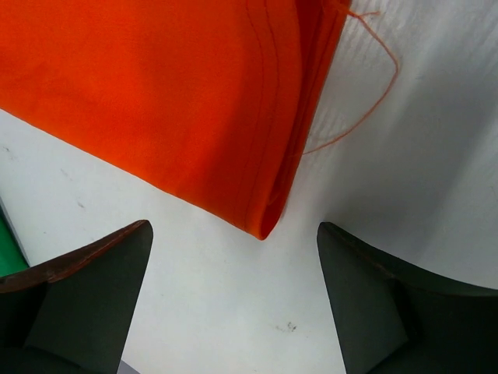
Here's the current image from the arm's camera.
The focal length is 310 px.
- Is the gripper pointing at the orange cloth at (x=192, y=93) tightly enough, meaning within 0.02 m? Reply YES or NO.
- NO
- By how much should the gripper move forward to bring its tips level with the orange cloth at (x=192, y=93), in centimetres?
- 3.9 cm
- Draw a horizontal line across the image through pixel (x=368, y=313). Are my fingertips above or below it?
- above
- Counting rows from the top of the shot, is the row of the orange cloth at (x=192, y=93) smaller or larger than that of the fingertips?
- smaller
